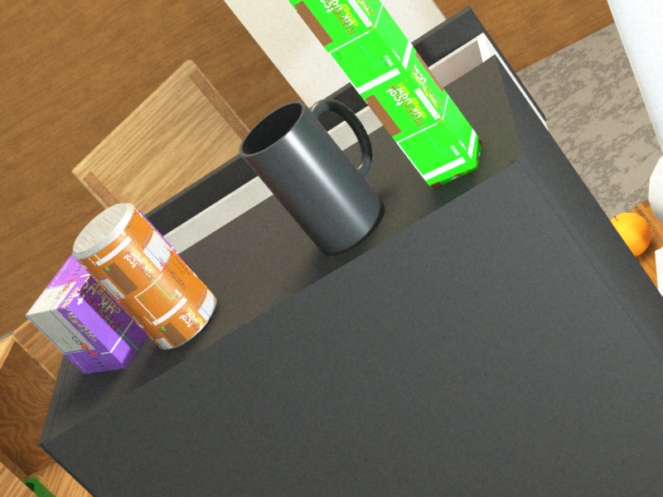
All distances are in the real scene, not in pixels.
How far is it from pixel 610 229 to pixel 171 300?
424 mm

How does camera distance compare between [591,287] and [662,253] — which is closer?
[591,287]

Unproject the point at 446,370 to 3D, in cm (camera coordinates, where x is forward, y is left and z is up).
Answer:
(114.5, -9.8, -10.4)

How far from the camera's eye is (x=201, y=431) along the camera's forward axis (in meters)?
1.178

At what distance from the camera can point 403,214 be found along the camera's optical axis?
1.091m

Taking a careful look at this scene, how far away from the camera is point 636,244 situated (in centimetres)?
174.2

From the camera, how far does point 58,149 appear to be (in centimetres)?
472.2

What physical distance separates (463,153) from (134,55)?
11.499 ft

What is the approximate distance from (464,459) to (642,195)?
2.251 metres

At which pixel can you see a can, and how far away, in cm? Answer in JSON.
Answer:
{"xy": [145, 276], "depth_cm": 112.1}

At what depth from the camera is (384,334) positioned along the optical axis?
1.125 metres

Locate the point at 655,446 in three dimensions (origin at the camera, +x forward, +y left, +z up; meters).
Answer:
(1.190, -0.287, -0.176)

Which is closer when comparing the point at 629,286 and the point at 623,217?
the point at 629,286

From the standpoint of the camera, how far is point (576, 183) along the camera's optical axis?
4.024ft

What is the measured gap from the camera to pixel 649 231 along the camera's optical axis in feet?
5.749

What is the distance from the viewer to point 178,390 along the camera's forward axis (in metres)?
1.154

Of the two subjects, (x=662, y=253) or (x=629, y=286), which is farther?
(x=662, y=253)

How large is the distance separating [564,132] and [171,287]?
9.177 feet
